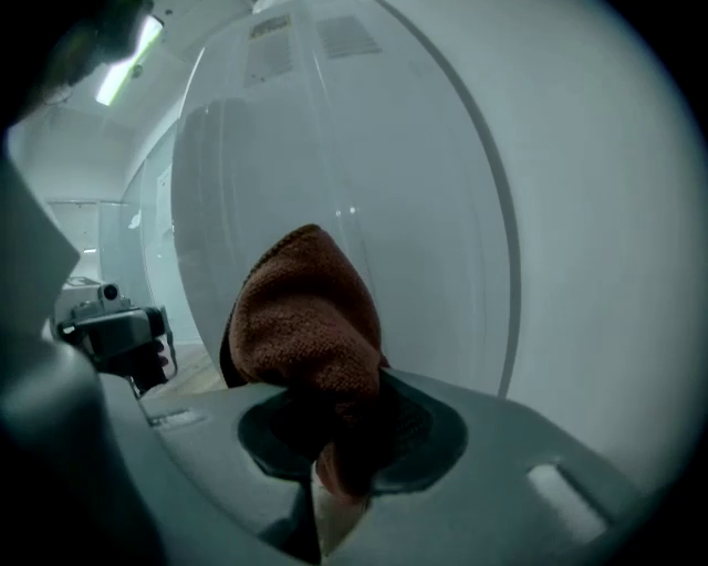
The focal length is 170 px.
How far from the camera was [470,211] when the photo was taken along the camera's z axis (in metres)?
0.11

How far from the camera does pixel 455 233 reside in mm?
111

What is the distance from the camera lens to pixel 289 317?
0.265 ft

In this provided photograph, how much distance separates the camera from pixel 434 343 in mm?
126

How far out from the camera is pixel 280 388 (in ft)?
0.23

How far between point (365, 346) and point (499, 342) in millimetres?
131

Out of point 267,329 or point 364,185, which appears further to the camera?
point 364,185

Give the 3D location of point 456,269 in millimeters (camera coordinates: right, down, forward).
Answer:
(76, -11, 115)

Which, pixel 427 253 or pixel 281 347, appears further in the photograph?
pixel 427 253

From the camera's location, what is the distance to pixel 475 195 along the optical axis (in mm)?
103

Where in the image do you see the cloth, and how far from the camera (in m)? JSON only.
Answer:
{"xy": [310, 321], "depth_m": 0.082}

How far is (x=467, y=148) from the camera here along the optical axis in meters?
0.10

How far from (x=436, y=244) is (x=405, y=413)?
10.9 cm

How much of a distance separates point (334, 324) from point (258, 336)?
0.04m

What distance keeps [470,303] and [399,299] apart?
0.06 m

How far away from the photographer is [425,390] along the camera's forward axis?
0.07m

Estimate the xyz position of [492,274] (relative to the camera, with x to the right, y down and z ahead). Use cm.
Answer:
(11.0, -0.7, 11.3)
